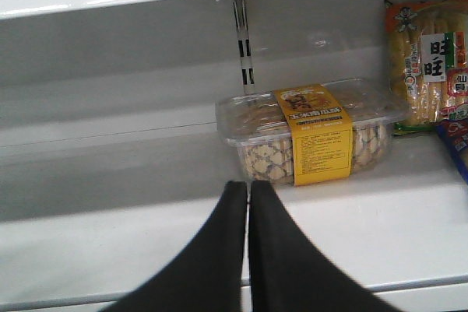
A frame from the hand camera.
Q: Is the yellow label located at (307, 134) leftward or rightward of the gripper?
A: Right.
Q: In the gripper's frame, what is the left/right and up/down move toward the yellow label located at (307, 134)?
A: Right: 7.1 cm and down: 11.6 cm.
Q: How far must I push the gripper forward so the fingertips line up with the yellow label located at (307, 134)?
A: Around 31.4 cm.
